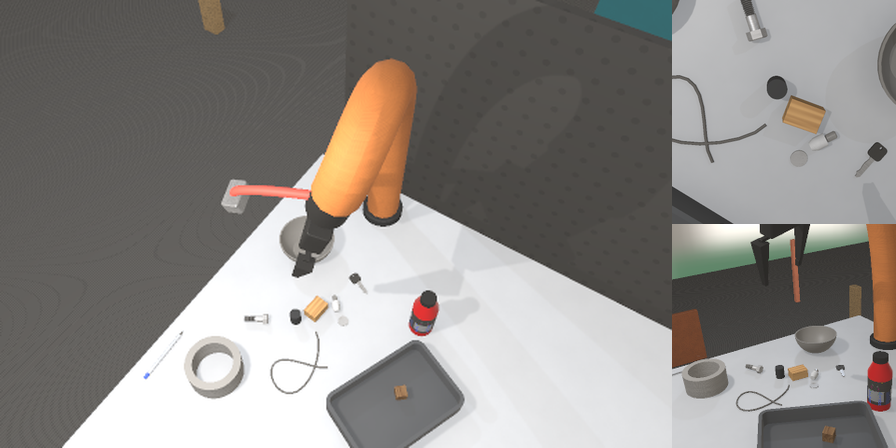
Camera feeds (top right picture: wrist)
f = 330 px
**Question:** Give the depth of the key at <873, 156> relative to the camera. In cm, please. Number only.
**Answer:** 41.2

**Question:** What depth would a depth sensor at the camera report for the coin at <798, 158>? In cm, please. Number only.
**Answer:** 40.8

**Question:** Are the camera and the surface at <672, 20> separated by more than 60 centimeters? Answer yes or no.
**Answer:** No

**Question:** Where along the depth axis is the cap at <776, 87>, counting from the camera? In cm, please. Number only.
**Answer:** 36.0

